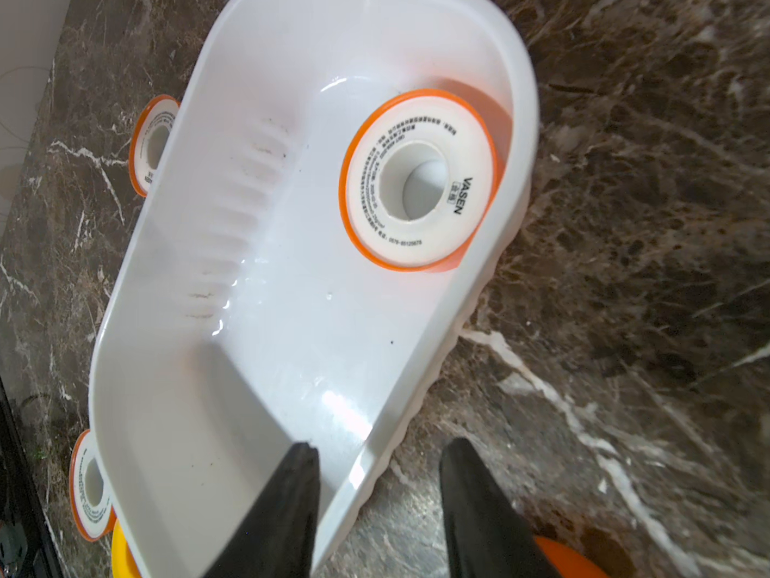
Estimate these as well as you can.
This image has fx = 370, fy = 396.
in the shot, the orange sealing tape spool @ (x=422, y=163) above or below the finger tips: above
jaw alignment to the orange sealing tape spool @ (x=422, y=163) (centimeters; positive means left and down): -2, -5
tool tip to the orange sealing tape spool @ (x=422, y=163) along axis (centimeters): 9
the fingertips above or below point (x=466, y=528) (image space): above
